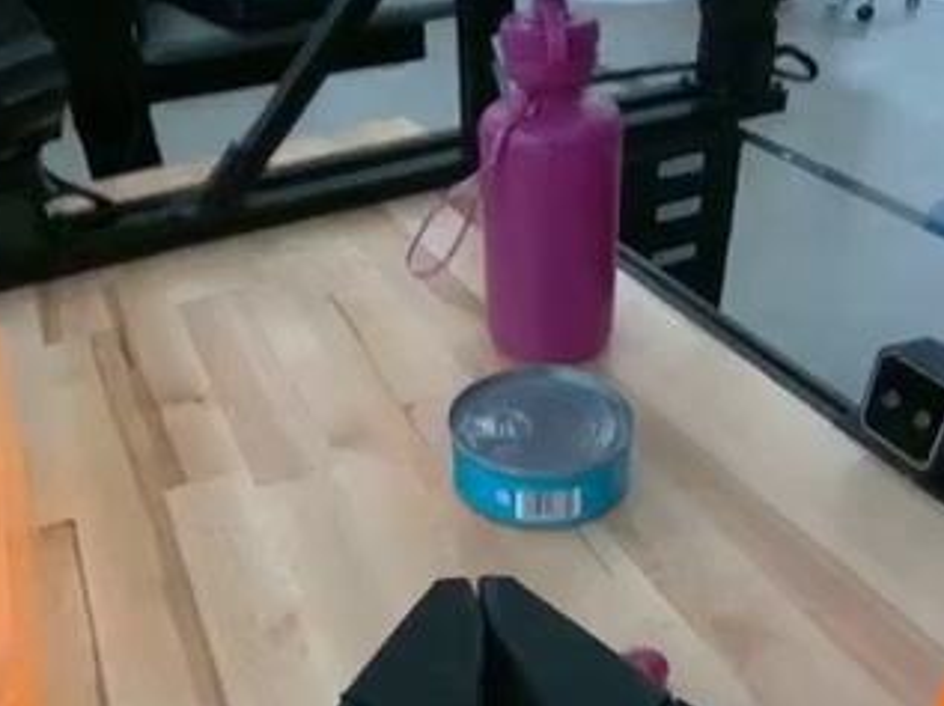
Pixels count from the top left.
What's the actual width across the can (centimeters)?
about 8 cm

How far is it from the can at column 543, row 418 over to the magenta plastic bottle at column 549, row 126 (centimeters)?
about 14 cm

For this image, determine the depth of the magenta plastic bottle. (in centimeters)
about 47 cm

